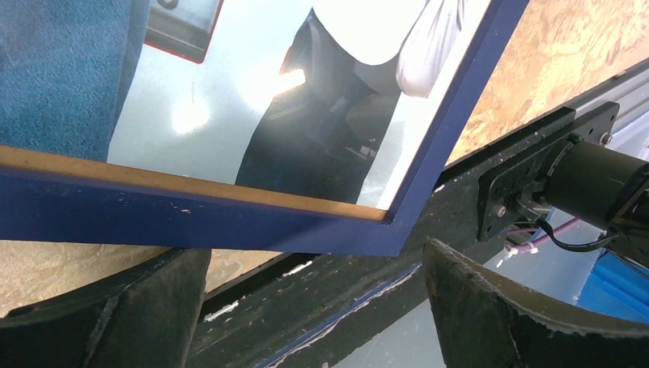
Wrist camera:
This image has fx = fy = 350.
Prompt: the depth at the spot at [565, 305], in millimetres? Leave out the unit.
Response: 80

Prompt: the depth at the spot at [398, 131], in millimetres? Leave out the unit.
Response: 175

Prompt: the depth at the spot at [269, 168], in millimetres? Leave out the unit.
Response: 150

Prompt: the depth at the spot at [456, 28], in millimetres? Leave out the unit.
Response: 164

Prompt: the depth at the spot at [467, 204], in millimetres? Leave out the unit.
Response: 268

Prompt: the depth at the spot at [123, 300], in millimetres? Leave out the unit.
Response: 87

